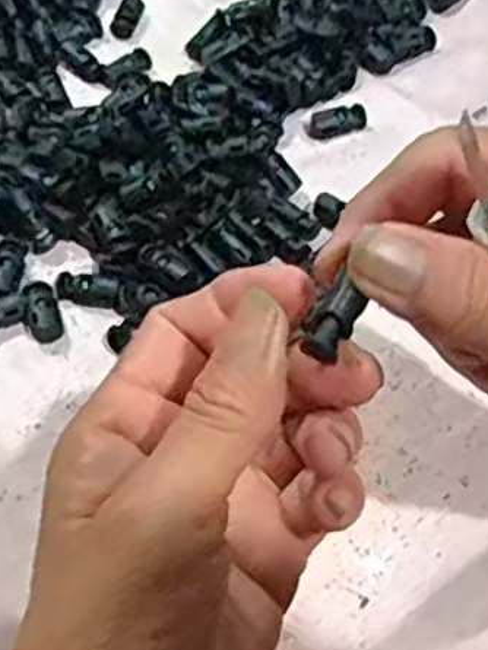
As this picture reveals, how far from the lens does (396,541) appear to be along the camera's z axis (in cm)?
31.7

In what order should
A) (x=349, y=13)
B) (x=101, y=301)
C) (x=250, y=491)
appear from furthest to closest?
(x=349, y=13)
(x=101, y=301)
(x=250, y=491)

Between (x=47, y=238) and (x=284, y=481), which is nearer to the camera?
(x=284, y=481)

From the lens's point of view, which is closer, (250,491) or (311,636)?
(250,491)

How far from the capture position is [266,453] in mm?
245

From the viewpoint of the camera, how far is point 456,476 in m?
0.330

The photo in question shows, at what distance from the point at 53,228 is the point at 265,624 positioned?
230mm

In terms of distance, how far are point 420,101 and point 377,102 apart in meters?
0.022

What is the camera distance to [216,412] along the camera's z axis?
197 mm

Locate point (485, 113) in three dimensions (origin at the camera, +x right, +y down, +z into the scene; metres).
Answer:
(0.123, -0.107, 0.456)

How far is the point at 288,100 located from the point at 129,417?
0.880 ft

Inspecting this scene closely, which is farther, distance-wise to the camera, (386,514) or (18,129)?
(18,129)

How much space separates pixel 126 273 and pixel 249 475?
0.165 meters

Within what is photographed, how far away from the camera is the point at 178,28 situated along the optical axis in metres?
0.499

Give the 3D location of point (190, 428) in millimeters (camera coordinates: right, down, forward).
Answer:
(-12, 23, 195)

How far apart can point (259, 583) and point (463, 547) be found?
113 mm

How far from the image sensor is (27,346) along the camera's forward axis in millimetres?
376

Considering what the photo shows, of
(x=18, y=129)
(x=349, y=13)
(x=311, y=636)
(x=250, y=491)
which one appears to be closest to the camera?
(x=250, y=491)

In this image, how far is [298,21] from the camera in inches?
18.83

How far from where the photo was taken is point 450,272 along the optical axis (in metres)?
0.209

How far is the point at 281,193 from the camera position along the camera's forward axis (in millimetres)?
416

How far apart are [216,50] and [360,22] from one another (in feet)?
0.268

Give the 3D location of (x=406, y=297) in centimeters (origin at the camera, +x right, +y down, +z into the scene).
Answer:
(3.9, -0.7, 21.0)
